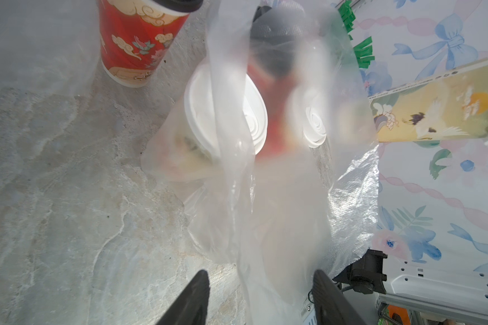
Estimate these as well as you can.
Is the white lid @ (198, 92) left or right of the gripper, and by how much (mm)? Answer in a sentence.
Seen from the wrist camera, the white lid @ (198, 92) is offset from the fingertips by 54 millimetres left.
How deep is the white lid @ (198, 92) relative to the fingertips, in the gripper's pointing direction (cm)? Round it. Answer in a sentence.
To be level with the white lid @ (198, 92), the gripper must still advance 10 centimetres.
